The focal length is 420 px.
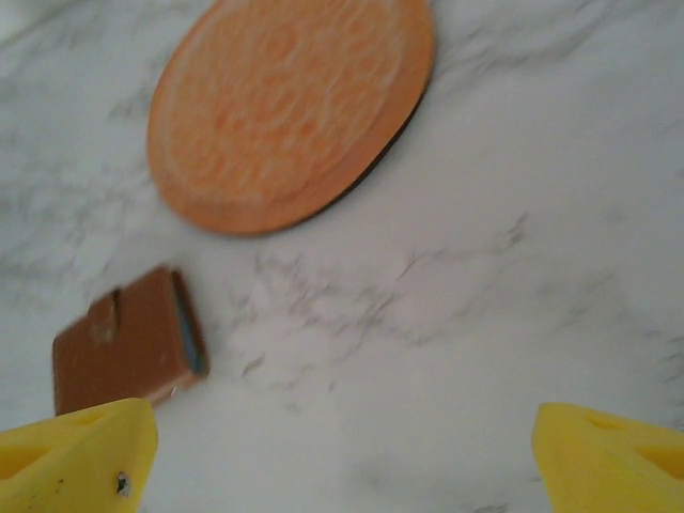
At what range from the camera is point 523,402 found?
6.82 inches

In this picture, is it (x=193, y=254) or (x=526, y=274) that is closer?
(x=526, y=274)

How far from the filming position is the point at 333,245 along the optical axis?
230 millimetres

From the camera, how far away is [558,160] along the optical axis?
0.195m

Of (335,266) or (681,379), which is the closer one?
(681,379)

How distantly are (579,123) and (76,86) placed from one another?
0.414 meters

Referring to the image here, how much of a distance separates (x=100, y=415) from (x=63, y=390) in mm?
219

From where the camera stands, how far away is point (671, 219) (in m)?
0.171

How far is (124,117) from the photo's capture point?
0.340 metres

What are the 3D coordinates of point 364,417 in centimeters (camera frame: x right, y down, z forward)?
(1.1, 7.4, 19.7)

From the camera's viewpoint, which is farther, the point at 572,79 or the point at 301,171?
the point at 301,171

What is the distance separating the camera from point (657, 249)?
0.556ft

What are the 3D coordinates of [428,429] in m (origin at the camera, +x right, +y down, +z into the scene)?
(0.038, 0.075, 0.185)

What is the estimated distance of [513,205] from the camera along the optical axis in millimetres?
198

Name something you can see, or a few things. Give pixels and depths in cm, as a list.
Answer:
- orange plate [289,107]: 26.3 cm

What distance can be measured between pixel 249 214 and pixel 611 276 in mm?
187

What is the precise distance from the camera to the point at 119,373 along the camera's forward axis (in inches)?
9.36

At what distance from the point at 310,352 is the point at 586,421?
15.3 centimetres
